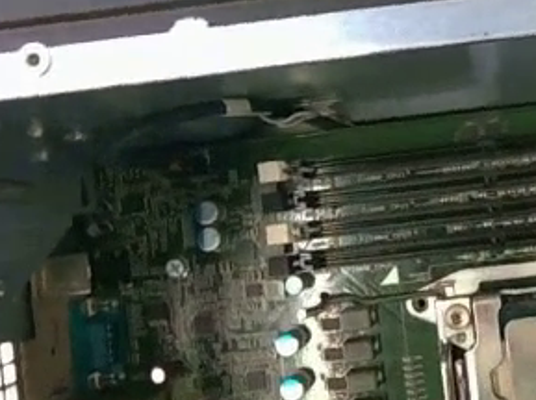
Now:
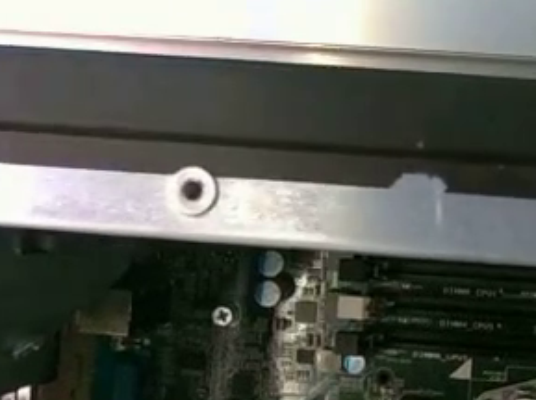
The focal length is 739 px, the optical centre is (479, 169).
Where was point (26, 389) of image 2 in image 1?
[8, 345]
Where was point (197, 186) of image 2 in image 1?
[36, 56]
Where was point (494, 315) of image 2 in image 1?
[408, 223]
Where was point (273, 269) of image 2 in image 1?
[209, 217]
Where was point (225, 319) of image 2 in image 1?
[178, 270]
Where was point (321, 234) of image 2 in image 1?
[127, 73]
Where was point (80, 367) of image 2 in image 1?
[56, 328]
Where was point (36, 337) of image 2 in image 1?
out of view
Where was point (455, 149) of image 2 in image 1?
out of view
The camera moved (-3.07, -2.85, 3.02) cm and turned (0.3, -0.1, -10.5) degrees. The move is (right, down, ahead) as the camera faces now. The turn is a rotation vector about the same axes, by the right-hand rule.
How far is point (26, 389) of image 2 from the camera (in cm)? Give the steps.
Match in image 1: (8, 345)
Lens distortion: too large to triangulate
Depth ~ 18.3 cm
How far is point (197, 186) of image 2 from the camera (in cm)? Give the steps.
Match in image 1: (36, 56)
Lens distortion: too large to triangulate
Depth ~ 7.5 cm
